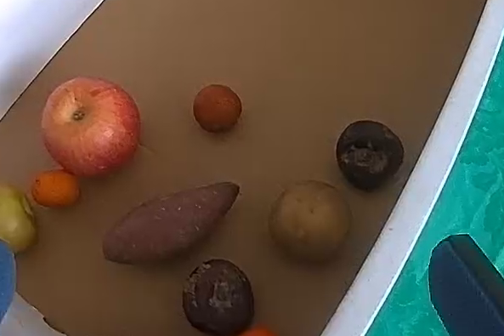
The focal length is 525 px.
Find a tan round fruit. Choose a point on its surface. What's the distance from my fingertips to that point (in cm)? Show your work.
Where the fingertips would meet: pixel (223, 236), depth: about 12.9 cm
Tan round fruit: pixel (309, 220), depth: about 26.1 cm
Forward = object depth - fingertip depth = 26.1 - 12.9 = 13.2 cm
Right of the fingertips: about 4.6 cm
Down from the fingertips: about 2.9 cm
Distance = sqrt(forward^2 + right^2 + down^2) = sqrt(13.2^2 + 4.6^2 + 2.9^2) = 14.3 cm
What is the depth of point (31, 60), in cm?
38.2
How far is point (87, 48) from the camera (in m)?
0.399
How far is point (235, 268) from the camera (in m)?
0.277
